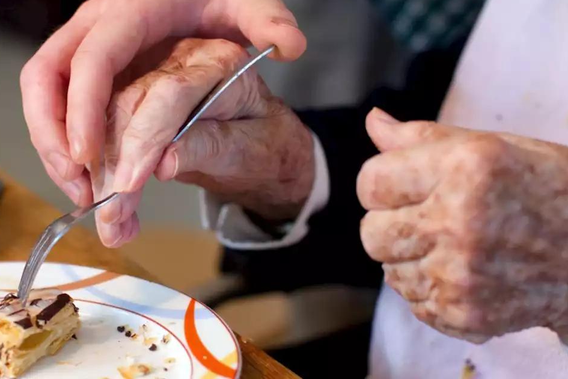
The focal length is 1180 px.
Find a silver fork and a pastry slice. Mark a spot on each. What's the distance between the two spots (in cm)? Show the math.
Silver fork: at (83, 212), depth ≈ 66.9 cm
Pastry slice: at (23, 331), depth ≈ 61.6 cm
Difference across the image ≈ 6.6 cm
Depth difference = 66.9 − 61.6 = 5.3 cm
Distance = √(difference across the image² + depth difference²) = √(6.6² + 5.3²) = 8.5 cm
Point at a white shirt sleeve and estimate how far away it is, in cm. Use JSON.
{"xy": [252, 234], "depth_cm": 82.4}
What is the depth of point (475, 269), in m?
0.570
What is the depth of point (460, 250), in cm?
56.9
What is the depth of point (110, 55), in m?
0.680
